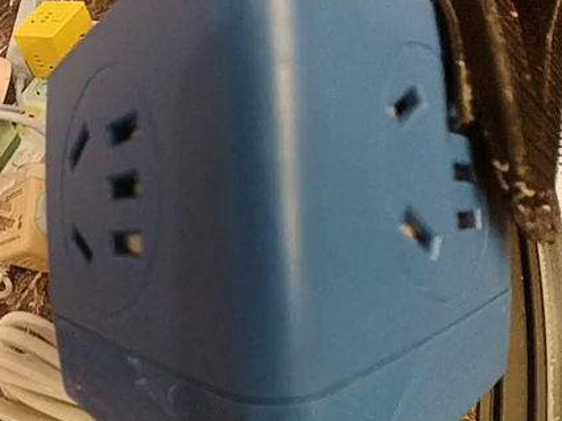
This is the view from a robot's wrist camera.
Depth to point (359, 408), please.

3.9cm

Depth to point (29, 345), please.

14.4cm

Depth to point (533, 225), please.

5.8cm

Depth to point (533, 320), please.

31.2cm

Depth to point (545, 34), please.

6.8cm

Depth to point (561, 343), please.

29.9cm

